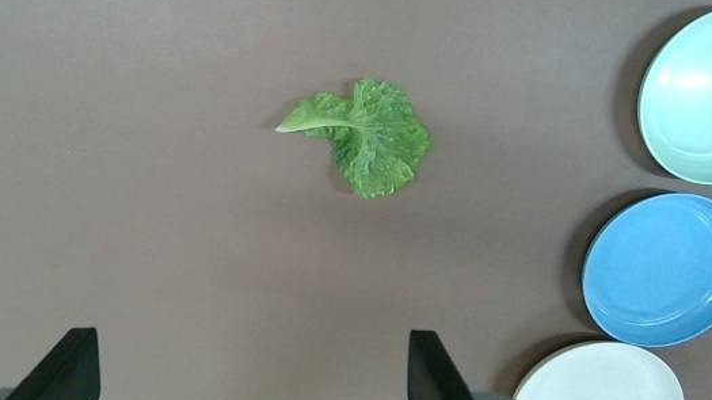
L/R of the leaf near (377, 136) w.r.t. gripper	right
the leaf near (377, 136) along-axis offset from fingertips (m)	0.428
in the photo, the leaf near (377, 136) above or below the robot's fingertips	above
